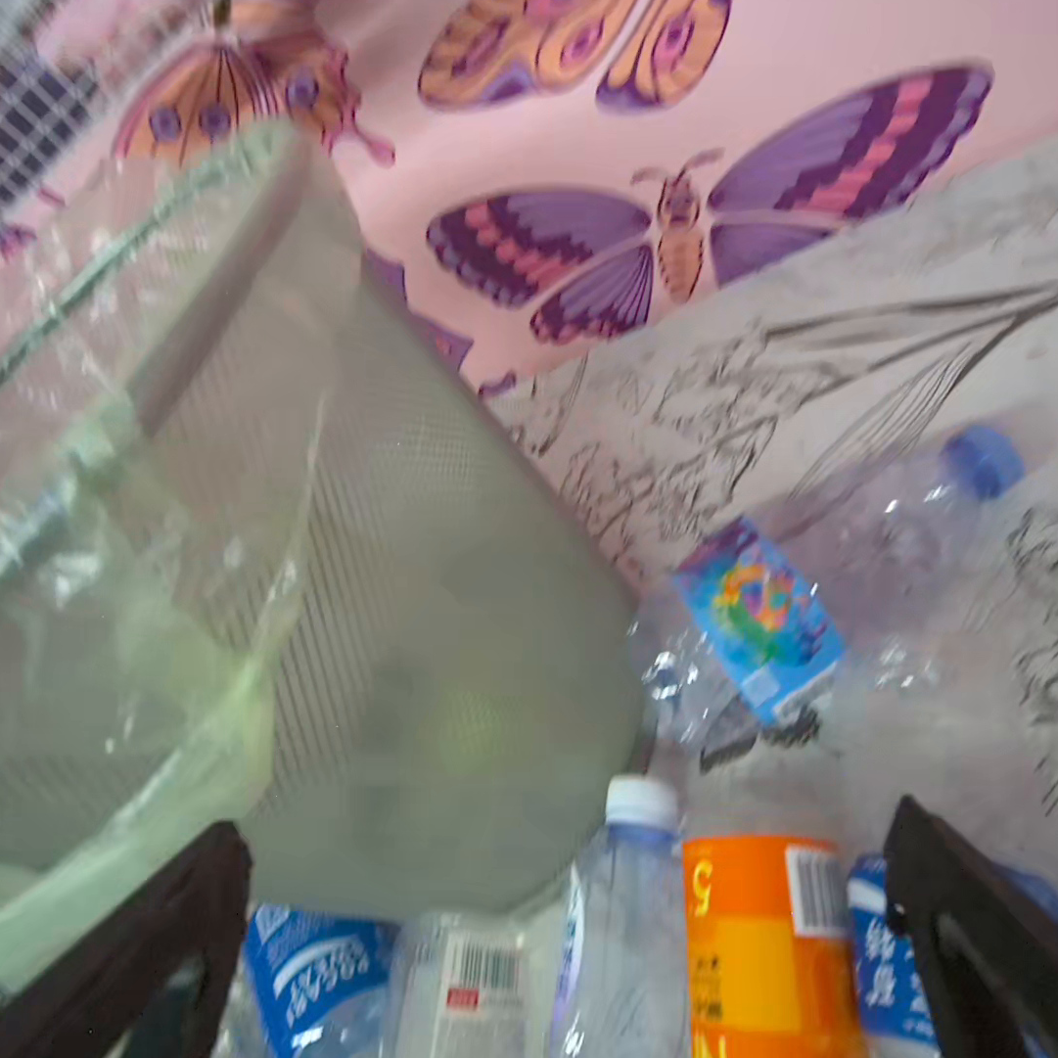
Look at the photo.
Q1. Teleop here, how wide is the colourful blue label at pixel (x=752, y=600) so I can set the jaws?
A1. Something like 4.8 cm.

